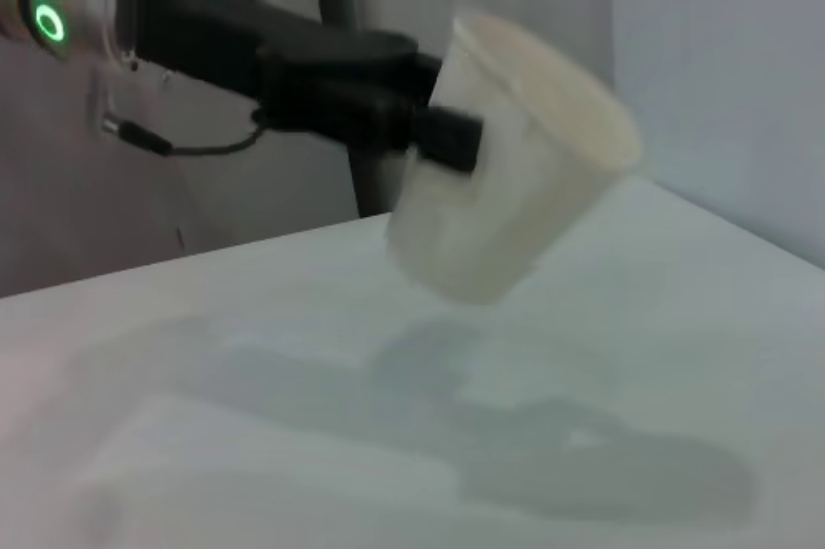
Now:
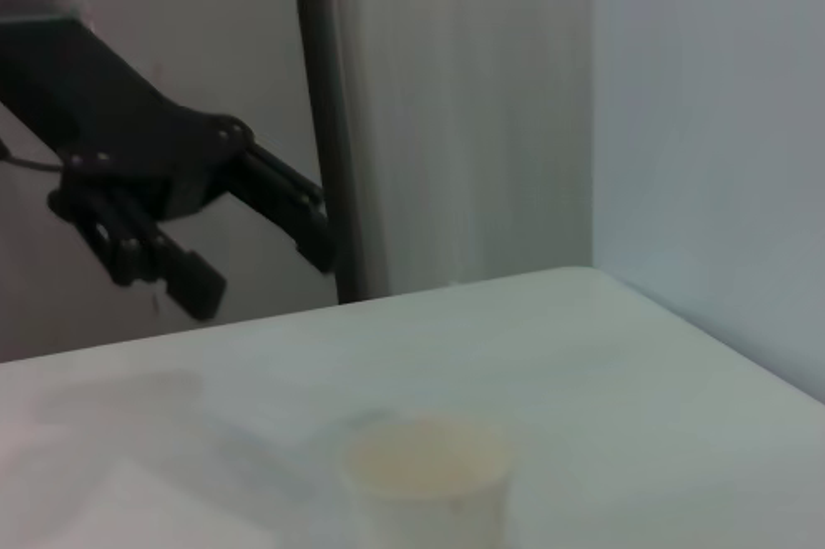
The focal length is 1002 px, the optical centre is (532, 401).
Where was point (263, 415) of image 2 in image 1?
[292, 321]
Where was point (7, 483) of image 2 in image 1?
[44, 393]
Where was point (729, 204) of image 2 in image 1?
[759, 86]
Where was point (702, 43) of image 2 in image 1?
out of view
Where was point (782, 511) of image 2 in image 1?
[819, 396]
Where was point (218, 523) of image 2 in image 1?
[254, 425]
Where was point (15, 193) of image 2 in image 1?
[32, 118]
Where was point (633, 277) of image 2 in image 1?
[660, 171]
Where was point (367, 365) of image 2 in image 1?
[393, 269]
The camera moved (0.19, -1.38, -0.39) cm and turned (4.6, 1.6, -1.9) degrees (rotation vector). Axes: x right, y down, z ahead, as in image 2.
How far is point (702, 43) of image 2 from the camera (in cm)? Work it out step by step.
Match in image 1: out of view, so can't triangulate
Depth: about 69.3 cm
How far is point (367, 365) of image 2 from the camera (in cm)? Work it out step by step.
Match in image 1: (393, 269)
Lens distortion: small
Without the rotation = (393, 269) rotated by (-4.6, -1.6, 1.9) degrees = (369, 345)
Parallax in y = 345 - 365 = -20 px
Pixels from centre = 345 - 401 = -56 px
Depth = (focal length * move down - pixels from centre * move ahead) / parallax = (1002 * (-1.38) - (-56) * (-0.39)) / (-20) = (-1382.76 - 21.84) / (-20) = -1404.6 / (-20) = 70.2 cm
